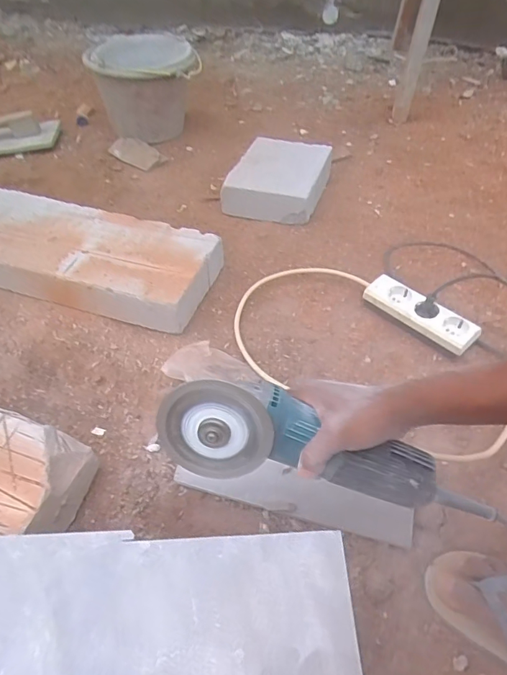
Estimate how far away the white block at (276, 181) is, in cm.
106.9
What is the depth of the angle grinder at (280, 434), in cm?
44.4
